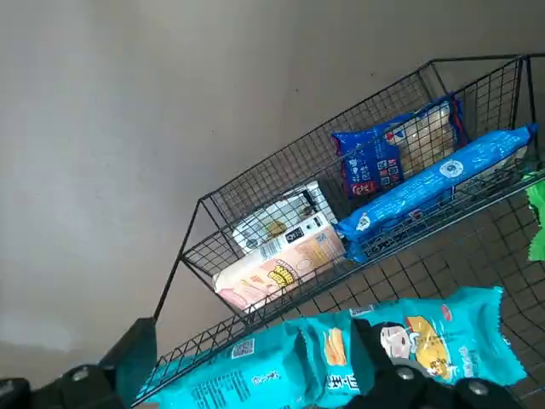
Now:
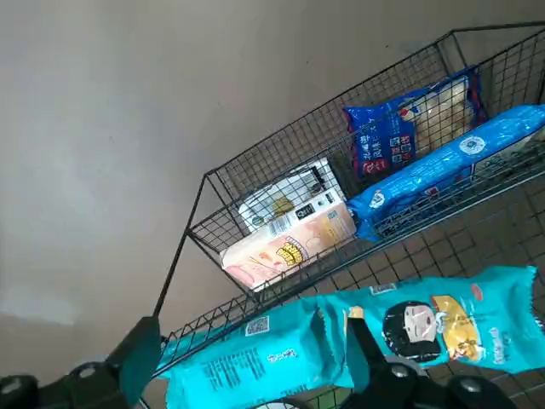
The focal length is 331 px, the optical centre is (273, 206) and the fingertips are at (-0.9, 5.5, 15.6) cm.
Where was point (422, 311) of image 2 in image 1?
[397, 332]
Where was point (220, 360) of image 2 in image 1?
[206, 383]
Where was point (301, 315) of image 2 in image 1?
[284, 338]
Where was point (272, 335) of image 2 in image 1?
[255, 357]
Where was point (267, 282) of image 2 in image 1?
[253, 306]
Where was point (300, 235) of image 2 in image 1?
[290, 258]
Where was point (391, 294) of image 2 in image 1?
[368, 315]
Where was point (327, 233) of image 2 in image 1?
[317, 256]
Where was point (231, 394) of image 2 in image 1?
out of view
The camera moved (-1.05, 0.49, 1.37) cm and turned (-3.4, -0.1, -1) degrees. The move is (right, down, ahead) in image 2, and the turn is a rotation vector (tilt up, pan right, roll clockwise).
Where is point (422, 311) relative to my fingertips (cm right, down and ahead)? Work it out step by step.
Match in image 1: (397, 332)
Lens distortion: small
Without the rotation = (397, 332) rotated by (3.4, 0.1, 1) degrees = (393, 312)
Parallax in x = 393 - 422 = -29 px
Pixels from centre = 393 - 273 = 120 px
Depth = (focal length * move right - pixels from centre * move ahead) / parallax = (331 * (-1.05) - 120 * 1.37) / (-29) = (-347.55 - 164.4) / (-29) = -511.95 / (-29) = 17.7 cm
Right of the camera = (x - centre x) * depth / focal length = (422 - 273) * 17.7 / 331 = 8.0 cm
Down from the camera = (y - centre y) * depth / focal length = (311 - 206) * 17.7 / 331 = 5.6 cm
From the fingertips = (right, down, depth) - fingertips = (8.0, 5.6, 17.7) - (-0.9, 5.5, 15.6) = (8.9, 0.1, 2.1) cm
Would closing now pinch that exact spot? no
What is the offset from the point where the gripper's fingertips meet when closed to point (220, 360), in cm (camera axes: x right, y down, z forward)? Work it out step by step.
Match in image 1: (206, 383)
Lens distortion: small
Without the rotation = (206, 383) rotated by (3.4, 0.1, 1) degrees = (206, 357)
Parallax in x = 206 - 220 = -14 px
Pixels from centre = 206 - 273 = -67 px
Depth = (focal length * move right - pixels from centre * move ahead) / parallax = (331 * (-1.05) - (-67) * 1.37) / (-14) = (-347.55 - (-91.79)) / (-14) = -255.76 / (-14) = 18.3 cm
Right of the camera = (x - centre x) * depth / focal length = (220 - 273) * 18.3 / 331 = -2.9 cm
Down from the camera = (y - centre y) * depth / focal length = (360 - 206) * 18.3 / 331 = 8.5 cm
From the fingertips = (right, down, depth) - fingertips = (-2.9, 8.5, 18.3) - (-0.9, 5.5, 15.6) = (-2.0, 3.0, 2.7) cm
Would closing now pinch that exact spot? no
